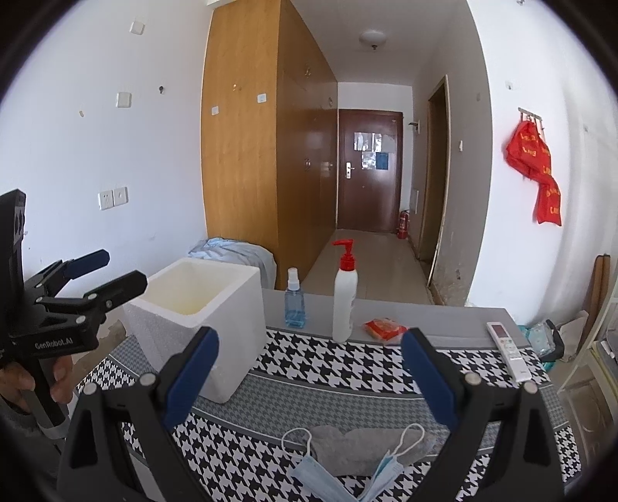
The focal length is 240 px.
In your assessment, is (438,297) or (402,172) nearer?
(438,297)

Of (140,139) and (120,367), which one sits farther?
(140,139)

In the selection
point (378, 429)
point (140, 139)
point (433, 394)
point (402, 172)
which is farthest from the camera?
point (402, 172)

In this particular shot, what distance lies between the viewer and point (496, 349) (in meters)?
0.36

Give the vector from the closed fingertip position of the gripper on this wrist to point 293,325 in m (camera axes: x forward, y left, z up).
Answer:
(0.354, 0.033, -0.095)

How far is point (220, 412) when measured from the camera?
0.28m

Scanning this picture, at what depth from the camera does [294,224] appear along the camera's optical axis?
5.921 feet

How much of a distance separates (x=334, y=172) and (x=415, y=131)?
1419 mm

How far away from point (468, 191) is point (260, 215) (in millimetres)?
1403

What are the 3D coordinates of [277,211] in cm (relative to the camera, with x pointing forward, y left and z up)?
(144.6, 19.9, 32.3)

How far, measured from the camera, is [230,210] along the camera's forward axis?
1.52 meters

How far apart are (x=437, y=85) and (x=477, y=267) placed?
6.017 ft

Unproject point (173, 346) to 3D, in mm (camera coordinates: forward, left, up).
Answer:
(260, 178, -109)

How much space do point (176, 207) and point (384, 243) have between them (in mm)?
2765

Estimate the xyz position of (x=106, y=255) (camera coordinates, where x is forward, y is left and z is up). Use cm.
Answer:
(18.3, 21.7, 0.7)

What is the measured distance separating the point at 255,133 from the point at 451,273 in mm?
1665

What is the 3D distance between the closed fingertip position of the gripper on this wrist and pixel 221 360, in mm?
215

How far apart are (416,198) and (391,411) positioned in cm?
319.1

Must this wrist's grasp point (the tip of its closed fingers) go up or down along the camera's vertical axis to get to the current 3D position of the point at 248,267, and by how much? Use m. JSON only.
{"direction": "up", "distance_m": 0.029}

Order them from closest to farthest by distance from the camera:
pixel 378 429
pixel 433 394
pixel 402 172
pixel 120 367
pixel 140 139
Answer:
pixel 433 394 → pixel 378 429 → pixel 120 367 → pixel 140 139 → pixel 402 172

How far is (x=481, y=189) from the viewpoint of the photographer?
3.497ft

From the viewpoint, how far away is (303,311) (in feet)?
1.57

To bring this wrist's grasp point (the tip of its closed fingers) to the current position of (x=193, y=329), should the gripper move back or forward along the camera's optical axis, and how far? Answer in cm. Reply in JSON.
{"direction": "forward", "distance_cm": 10.3}

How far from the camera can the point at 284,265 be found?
1.68m

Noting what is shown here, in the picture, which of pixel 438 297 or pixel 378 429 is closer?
pixel 378 429

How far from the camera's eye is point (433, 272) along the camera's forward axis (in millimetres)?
2014

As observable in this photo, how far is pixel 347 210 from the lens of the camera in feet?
12.36
